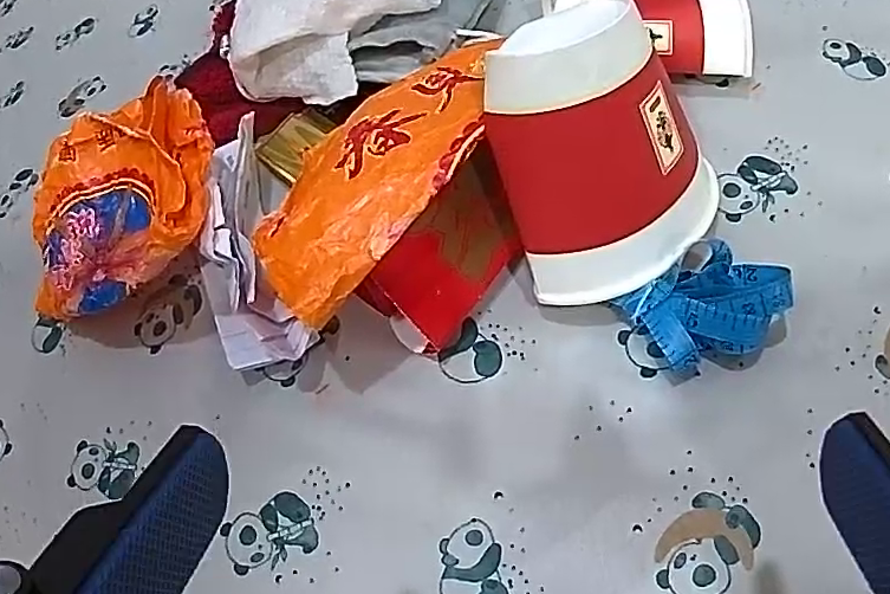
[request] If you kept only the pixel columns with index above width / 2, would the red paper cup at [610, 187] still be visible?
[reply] Yes
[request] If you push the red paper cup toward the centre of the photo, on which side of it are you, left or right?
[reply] Right
